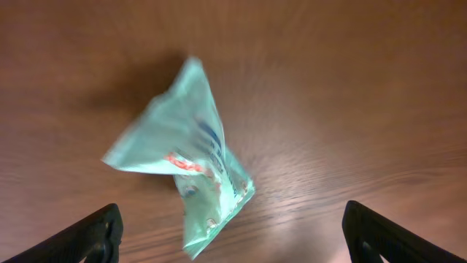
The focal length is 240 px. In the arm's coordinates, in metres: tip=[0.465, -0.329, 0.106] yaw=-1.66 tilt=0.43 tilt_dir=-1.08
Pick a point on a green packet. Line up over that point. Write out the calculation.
Green packet: pixel (172, 142)
Spot straight below the gripper: (201, 168)
Offset right in the image ≈ -0.015 m
Offset up in the image ≈ 0.015 m
Image right, in the arm's axes = (cos(yaw), sin(yaw)) = (cos(-1.66), sin(-1.66)) = (-0.089, -0.996)
Image up, in the arm's axes = (-sin(yaw), cos(yaw)) = (0.996, -0.089)
Move = offset right * image right + offset up * image up = -0.015 * (-0.089, -0.996) + 0.015 * (0.996, -0.089) = (0.016, 0.014) m
New position = tip + move = (0.465, -0.329) + (0.016, 0.014) = (0.481, -0.315) m
Length of the move = sqrt(0.016^2 + 0.014^2) = 0.021 m
Lined up before the move (within 0.02 m)? 0.021 >= 0.02, so no
